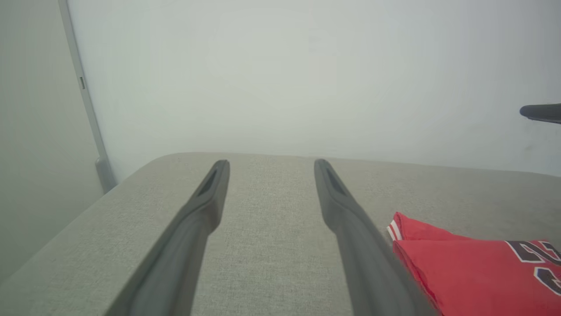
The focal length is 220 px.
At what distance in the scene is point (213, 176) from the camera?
93 mm

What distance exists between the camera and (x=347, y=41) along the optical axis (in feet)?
1.92

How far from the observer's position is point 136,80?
26.21 inches

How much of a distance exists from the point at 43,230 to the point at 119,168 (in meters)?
0.29

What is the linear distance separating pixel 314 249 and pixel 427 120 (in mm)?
606

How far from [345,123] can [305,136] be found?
0.13 metres

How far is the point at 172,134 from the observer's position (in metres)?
0.73

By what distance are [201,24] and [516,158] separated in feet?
3.57

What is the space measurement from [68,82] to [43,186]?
1.011 feet

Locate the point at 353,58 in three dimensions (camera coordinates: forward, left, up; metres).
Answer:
(0.602, -0.207, 0.260)

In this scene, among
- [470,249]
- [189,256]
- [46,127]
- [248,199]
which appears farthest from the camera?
[46,127]

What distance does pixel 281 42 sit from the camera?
59.9 cm

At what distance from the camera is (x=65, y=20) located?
1.889ft

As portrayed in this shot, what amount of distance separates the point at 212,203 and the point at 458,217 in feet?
1.34

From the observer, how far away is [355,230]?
68mm

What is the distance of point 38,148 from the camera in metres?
0.55

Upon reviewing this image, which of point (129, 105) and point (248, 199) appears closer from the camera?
point (248, 199)

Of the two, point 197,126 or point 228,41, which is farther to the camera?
point 197,126

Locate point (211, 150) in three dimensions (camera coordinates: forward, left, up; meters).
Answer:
(0.748, 0.238, 0.000)

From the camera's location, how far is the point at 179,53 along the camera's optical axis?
62.5 cm

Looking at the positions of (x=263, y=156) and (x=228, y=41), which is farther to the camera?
(x=228, y=41)

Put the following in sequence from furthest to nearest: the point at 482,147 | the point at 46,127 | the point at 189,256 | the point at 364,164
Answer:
the point at 482,147 > the point at 46,127 > the point at 364,164 > the point at 189,256

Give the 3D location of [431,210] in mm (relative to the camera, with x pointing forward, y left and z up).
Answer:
(345, -250, -97)
